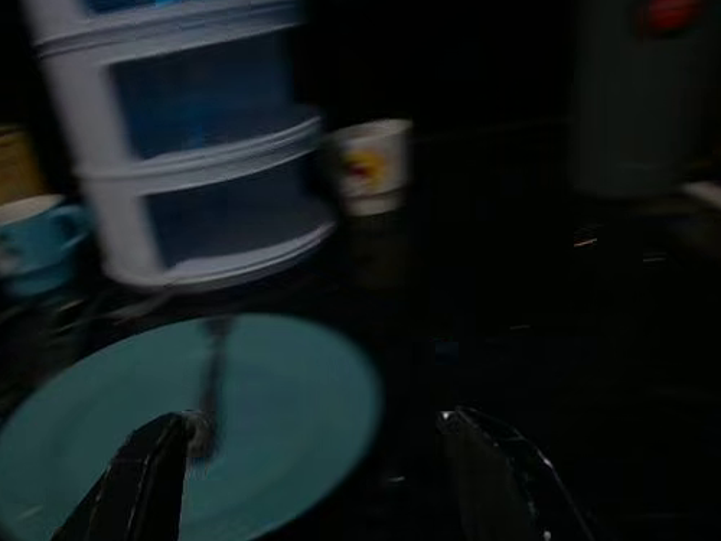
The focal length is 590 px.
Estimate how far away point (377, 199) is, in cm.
60.9
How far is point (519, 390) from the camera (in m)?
0.328
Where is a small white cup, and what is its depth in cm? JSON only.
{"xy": [371, 153], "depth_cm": 58.6}
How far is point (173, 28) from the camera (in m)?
0.432
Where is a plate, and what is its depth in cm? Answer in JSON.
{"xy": [300, 403], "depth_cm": 33.8}
